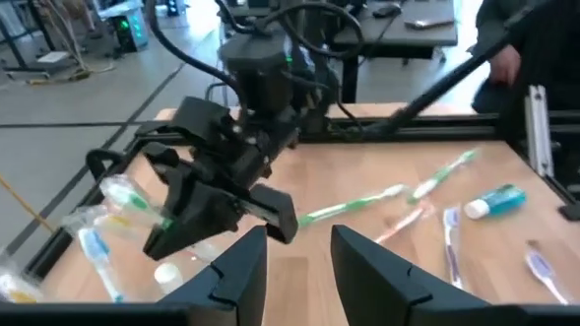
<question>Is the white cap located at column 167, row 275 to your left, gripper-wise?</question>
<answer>yes</answer>
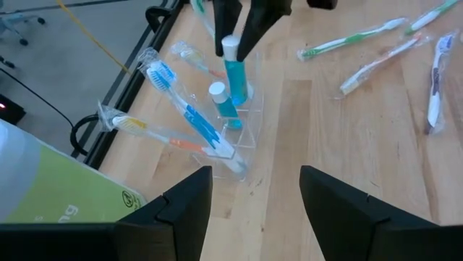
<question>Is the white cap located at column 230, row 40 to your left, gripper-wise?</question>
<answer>yes</answer>
